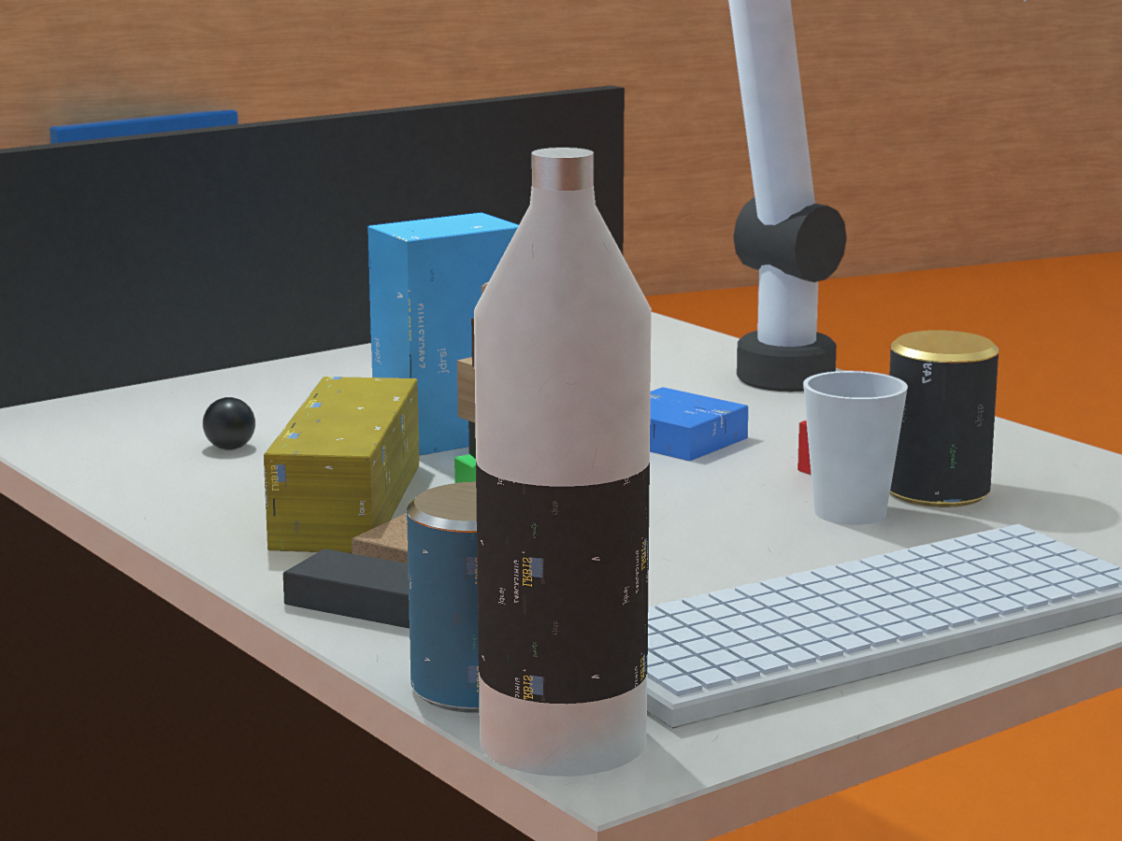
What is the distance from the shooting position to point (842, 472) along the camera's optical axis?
143.7cm

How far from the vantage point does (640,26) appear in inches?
178.26

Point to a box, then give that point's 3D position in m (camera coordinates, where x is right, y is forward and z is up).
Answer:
(341, 463), at (-0.141, 1.380, -0.027)

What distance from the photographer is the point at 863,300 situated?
15.292ft

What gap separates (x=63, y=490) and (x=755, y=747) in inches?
24.53

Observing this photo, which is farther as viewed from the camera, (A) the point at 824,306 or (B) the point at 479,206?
(A) the point at 824,306

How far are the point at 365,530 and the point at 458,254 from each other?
10.68 inches

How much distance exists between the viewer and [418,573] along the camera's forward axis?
3.767 feet

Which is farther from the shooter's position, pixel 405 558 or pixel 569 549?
pixel 405 558

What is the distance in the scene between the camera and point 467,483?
3.897ft

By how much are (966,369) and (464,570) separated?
473 mm

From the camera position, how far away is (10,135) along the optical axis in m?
4.108

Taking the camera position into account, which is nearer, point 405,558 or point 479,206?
point 405,558

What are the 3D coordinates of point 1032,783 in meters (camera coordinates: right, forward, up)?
(0.533, 2.418, -0.411)

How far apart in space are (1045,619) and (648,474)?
0.318 meters

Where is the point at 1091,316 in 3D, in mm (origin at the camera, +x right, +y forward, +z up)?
(1121, 4520, 220)

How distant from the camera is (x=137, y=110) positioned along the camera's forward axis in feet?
13.729

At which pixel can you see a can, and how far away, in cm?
(944, 417), 146.2 cm

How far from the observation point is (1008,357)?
4.200m
